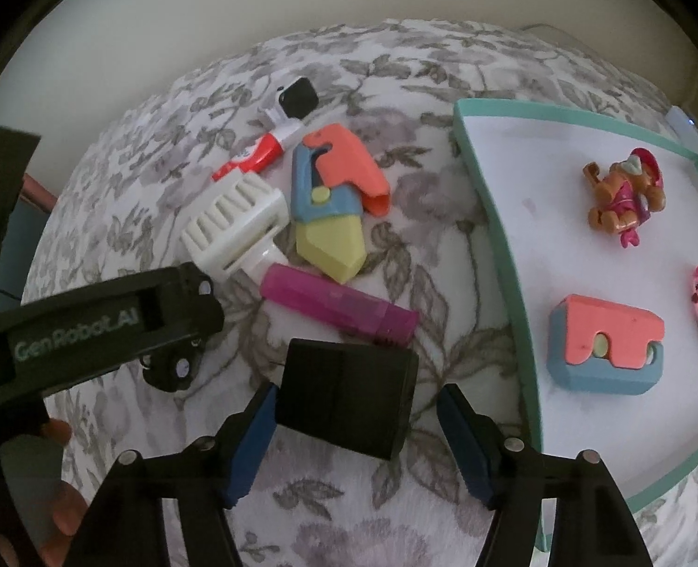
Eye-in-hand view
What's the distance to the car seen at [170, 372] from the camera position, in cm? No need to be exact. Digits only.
12
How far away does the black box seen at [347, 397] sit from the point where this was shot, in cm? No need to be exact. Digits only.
10
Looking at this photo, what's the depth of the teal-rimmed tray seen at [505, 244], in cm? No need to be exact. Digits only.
10
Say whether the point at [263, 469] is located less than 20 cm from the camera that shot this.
Yes.
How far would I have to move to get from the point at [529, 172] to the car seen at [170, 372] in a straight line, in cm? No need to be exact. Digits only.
23
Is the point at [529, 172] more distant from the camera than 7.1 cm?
Yes.
